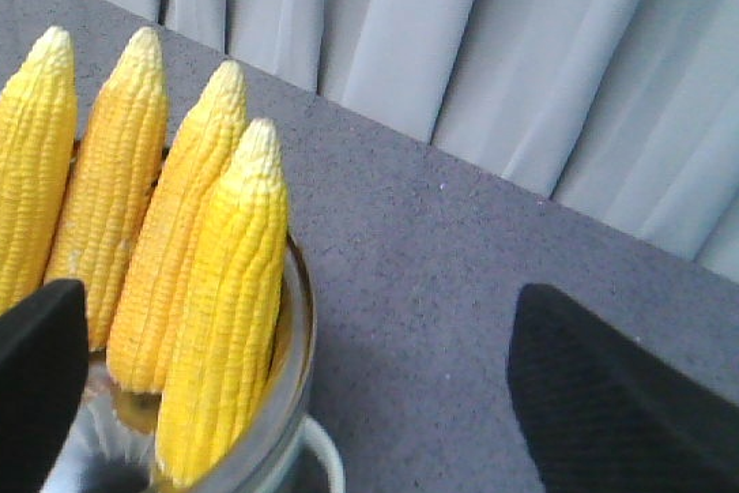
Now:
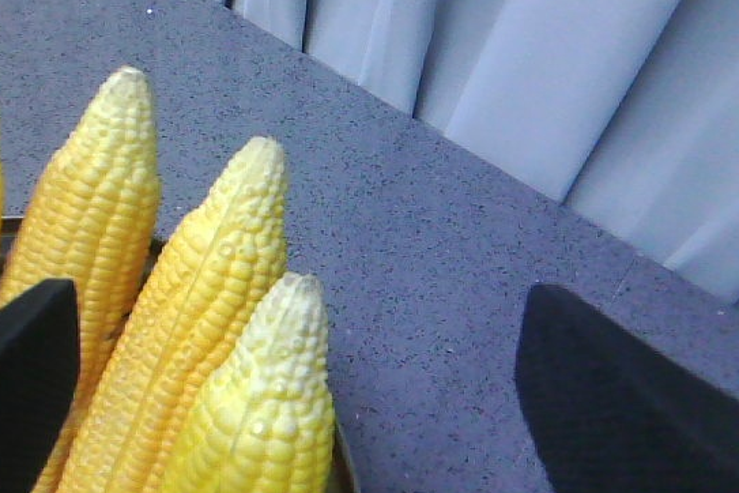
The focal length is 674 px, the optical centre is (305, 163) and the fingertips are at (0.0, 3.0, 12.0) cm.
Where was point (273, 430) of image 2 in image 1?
[257, 192]
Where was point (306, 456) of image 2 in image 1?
[275, 206]
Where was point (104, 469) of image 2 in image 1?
[156, 260]
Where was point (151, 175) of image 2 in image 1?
[164, 91]
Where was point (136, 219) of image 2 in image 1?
[158, 118]
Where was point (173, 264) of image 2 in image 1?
[186, 136]
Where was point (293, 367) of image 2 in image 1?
[264, 161]
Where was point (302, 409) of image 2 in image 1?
[271, 183]
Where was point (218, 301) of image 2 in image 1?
[215, 152]
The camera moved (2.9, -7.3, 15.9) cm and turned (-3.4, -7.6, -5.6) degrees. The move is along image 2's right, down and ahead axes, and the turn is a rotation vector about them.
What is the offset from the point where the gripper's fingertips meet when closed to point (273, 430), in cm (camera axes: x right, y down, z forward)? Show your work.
Same point in image 1: (257, 192)
Lens distortion: small
With the camera's turn undone = (257, 192) rotated by (3.4, 7.6, 5.6) degrees = (346, 152)
Disparity in y = 152 − 430 = -278 px
Pixels from centre = 152 − 163 = -11 px
Depth = (focal length × move down − pixels from centre × move ahead) ÷ disparity = (674 × (-7.3) − (-11) × 15.9) ÷ (-278) = (-4920.2 − (-174.9)) ÷ (-278) = -4745.3 ÷ (-278) = 17.1 cm
Right of the camera = (x − centre x) × depth ÷ focal length = (273 − 305) × 17.1 ÷ 674 = -0.8 cm
Down from the camera = (y − centre y) × depth ÷ focal length = (430 − 163) × 17.1 ÷ 674 = 6.8 cm
Offset = (right, down, depth) − fingertips = (-0.8, 6.8, 17.1) − (0.0, 3.0, 12.0) = (-0.8, 3.8, 5.1) cm
Between the fingers? no
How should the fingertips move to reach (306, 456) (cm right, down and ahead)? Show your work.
Same point in image 1: (275, 206)
Lens distortion: small
With the camera's turn undone = (275, 206) rotated by (3.4, 7.6, 5.6) degrees = (362, 167)
Disparity in y = 167 − 456 = -289 px
Pixels from centre = 167 − 163 = 4 px
Depth = (focal length × move down − pixels from centre × move ahead) ÷ disparity = (674 × (-7.3) − 4 × 15.9) ÷ (-289) = (-4920.2 − 63.6) ÷ (-289) = -4983.8 ÷ (-289) = 17.2 cm
Right of the camera = (x − centre x) × depth ÷ focal length = (306 − 305) × 17.2 ÷ 674 = 0.0 cm
Down from the camera = (y − centre y) × depth ÷ focal length = (456 − 163) × 17.2 ÷ 674 = 7.5 cm
Offset = (right, down, depth) − fingertips = (0.0, 7.5, 17.2) − (0.0, 3.0, 12.0) = (0.0, 4.5, 5.2) cm
Between the fingers? no
